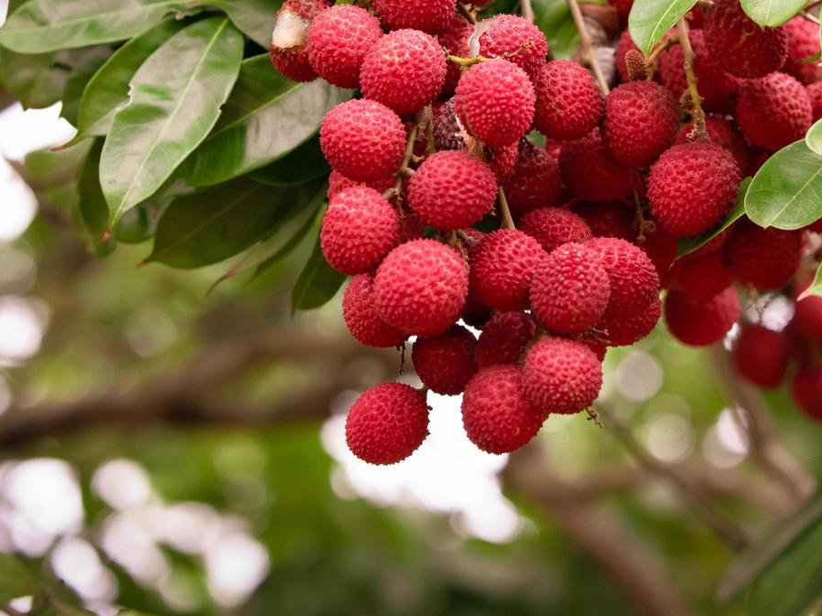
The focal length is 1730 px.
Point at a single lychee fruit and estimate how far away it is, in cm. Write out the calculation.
Position in the image: (421, 287)
Opposite edges: (389, 325), (453, 249)
Size in pixels = √((453 - 389)² + (325 - 249)²) = 99 px
Actual size ≈ 3.2 cm
Depth = focal length · actual size / size in pixels = 1730 · 3.2 / 99 = 55.9 cm
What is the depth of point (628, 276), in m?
0.58
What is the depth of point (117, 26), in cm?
67.9
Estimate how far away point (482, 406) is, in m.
0.57
